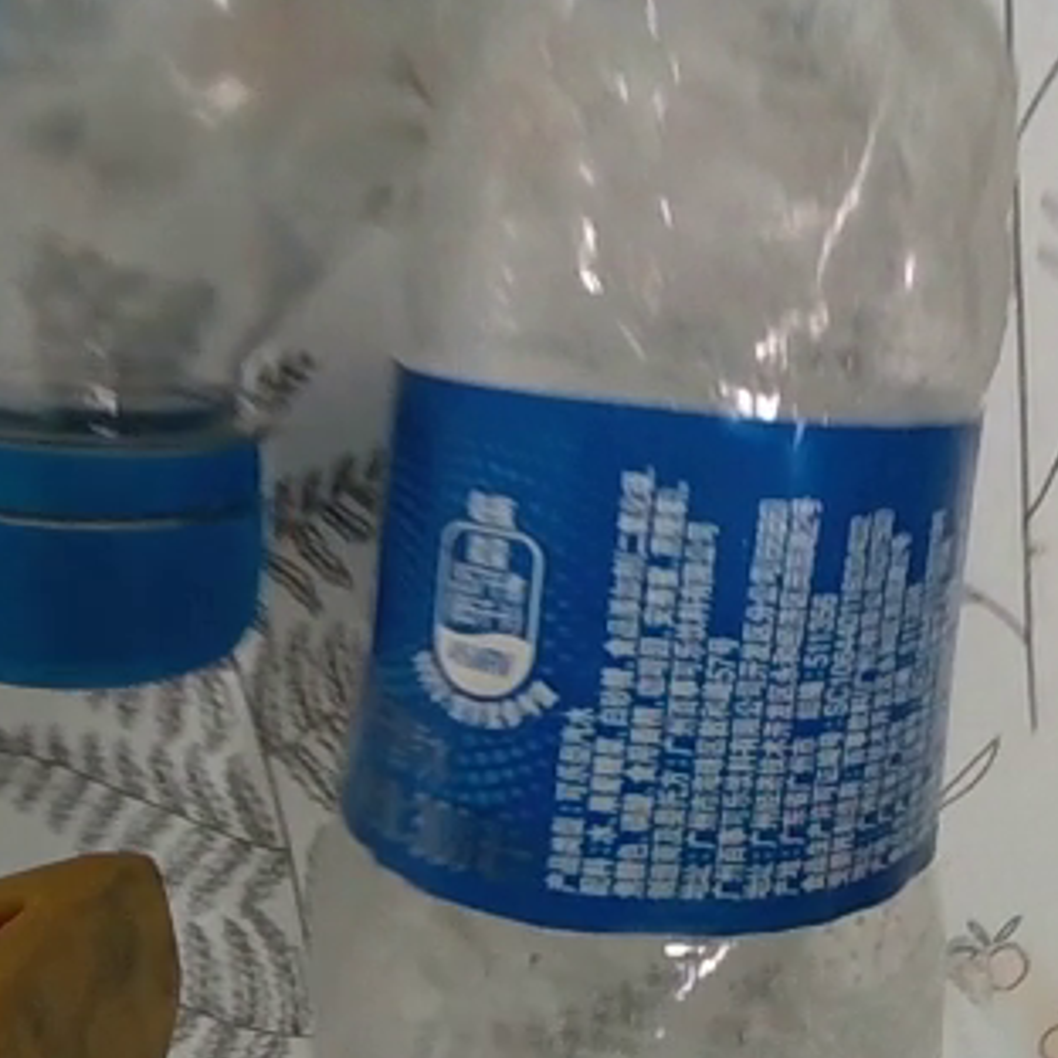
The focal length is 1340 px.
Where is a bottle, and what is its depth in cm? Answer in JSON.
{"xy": [625, 941], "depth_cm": 10.5}
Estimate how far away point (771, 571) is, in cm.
10.2
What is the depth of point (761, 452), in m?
0.10
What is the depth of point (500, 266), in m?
0.10
